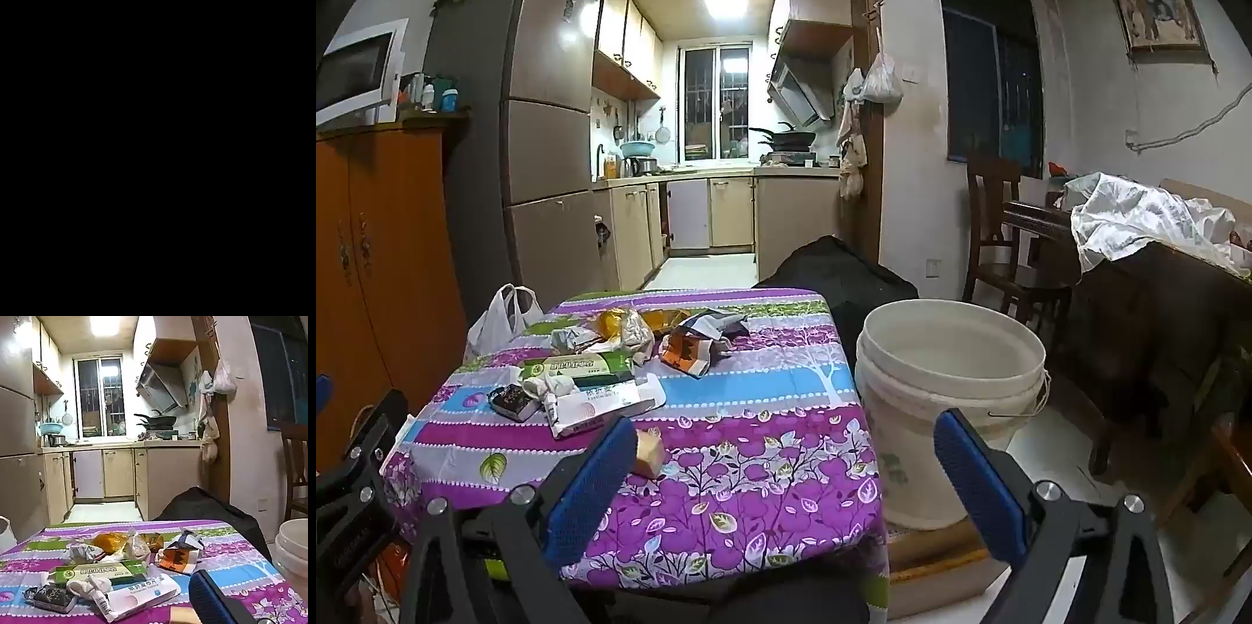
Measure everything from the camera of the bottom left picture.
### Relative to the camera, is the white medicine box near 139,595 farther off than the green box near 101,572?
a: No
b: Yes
a

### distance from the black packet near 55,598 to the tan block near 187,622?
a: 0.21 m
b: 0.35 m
a

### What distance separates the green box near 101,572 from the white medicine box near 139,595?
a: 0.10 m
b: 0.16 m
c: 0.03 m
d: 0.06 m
a

